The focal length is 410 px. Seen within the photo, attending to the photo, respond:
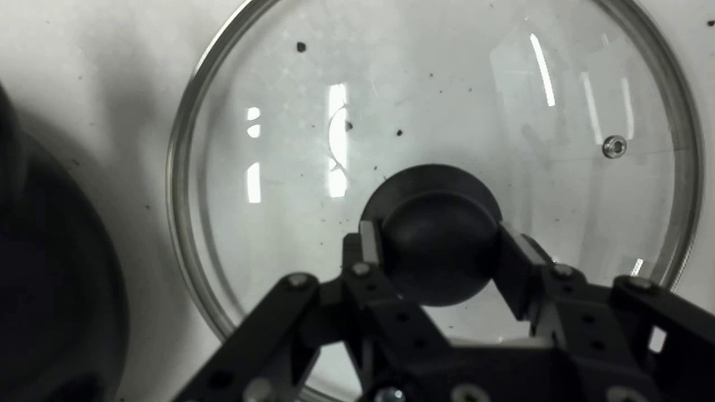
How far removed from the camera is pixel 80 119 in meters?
0.23

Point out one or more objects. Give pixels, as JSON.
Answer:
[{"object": "round glass lid", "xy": [446, 84]}]

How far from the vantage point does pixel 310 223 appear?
0.23m

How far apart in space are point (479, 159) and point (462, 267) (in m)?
0.07

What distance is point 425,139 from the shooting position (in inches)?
8.20

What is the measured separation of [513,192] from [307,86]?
118 millimetres

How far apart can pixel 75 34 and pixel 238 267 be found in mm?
152

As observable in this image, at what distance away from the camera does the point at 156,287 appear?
24.9cm

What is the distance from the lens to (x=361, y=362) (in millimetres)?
115

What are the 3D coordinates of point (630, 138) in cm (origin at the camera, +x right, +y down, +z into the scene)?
(13.1, -3.0, 19.6)

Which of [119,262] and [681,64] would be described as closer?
[681,64]

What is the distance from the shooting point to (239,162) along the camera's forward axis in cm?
22.6

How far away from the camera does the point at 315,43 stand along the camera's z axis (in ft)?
0.67

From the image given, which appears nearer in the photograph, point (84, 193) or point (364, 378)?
point (364, 378)

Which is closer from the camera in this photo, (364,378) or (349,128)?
(364,378)

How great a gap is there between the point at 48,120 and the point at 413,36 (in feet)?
0.67

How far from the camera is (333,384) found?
24.3 centimetres

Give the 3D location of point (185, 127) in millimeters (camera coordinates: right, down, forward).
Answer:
(-91, -40, 217)
